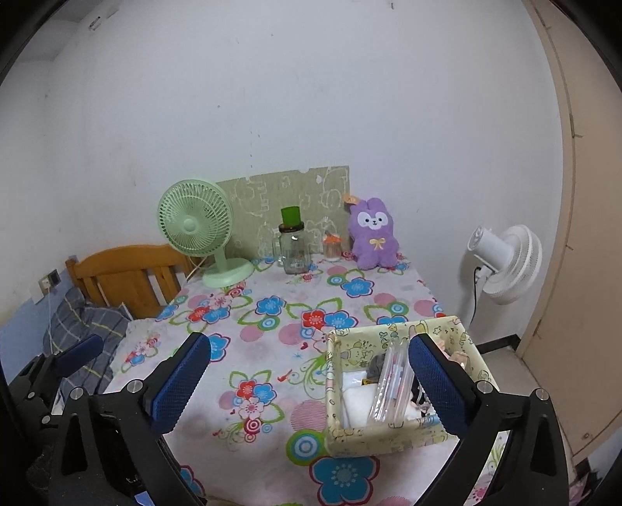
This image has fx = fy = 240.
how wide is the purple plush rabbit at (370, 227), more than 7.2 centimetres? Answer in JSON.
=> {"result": true}
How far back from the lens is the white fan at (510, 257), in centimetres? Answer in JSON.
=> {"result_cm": 57.0}
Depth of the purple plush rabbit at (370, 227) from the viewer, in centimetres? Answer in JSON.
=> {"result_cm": 65.3}
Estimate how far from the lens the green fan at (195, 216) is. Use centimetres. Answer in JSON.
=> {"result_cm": 52.8}
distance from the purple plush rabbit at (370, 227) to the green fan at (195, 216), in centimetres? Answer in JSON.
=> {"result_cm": 46.5}
